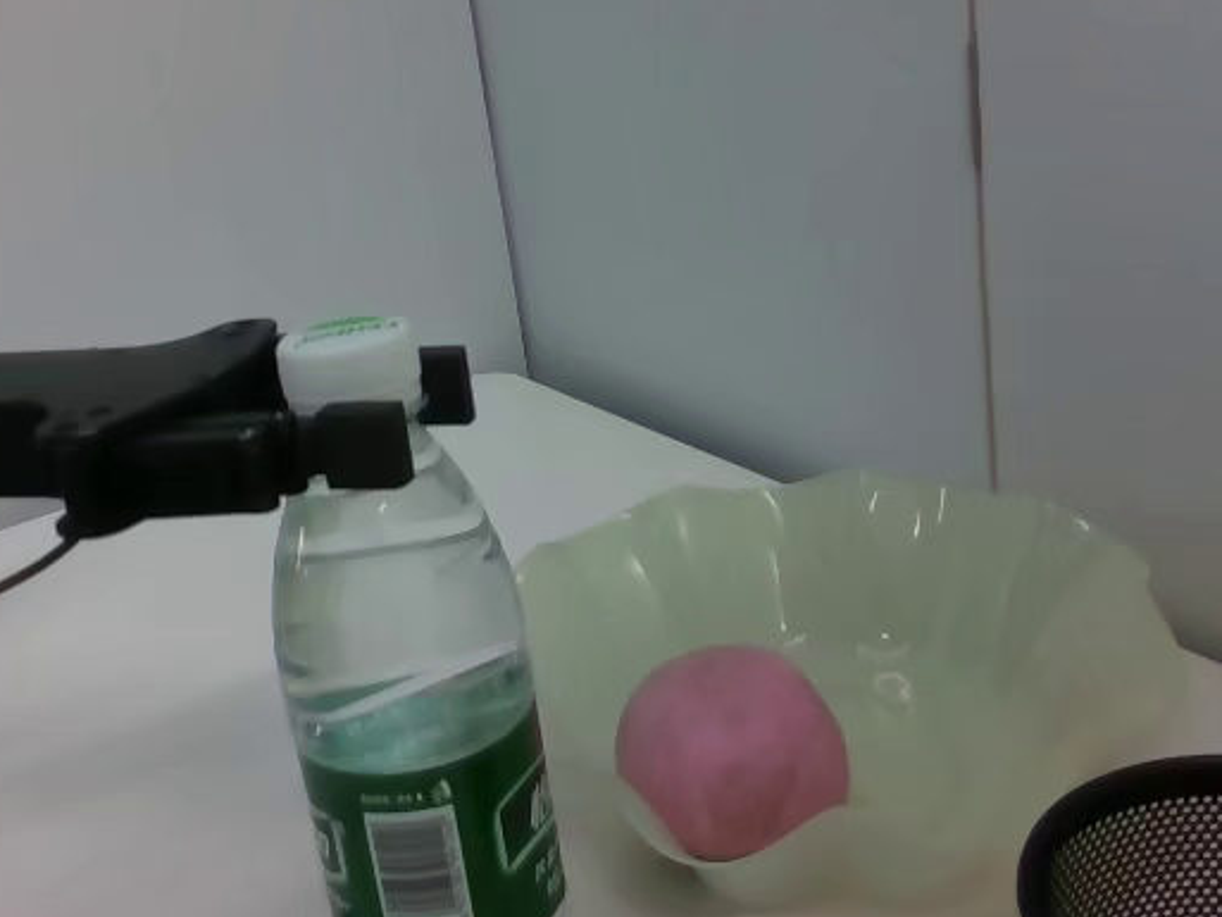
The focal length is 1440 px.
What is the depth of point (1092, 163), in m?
0.490
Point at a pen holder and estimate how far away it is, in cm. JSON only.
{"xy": [1127, 841], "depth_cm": 28.1}
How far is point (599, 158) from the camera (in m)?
0.771
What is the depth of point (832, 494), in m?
0.540
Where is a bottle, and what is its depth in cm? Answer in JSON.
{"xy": [406, 699], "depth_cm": 33.3}
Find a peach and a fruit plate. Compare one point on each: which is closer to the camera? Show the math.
Peach: pixel (737, 746), depth ≈ 39.9 cm
Fruit plate: pixel (984, 570), depth ≈ 49.5 cm
Compare the depths: 39.9 < 49.5
Closer: peach
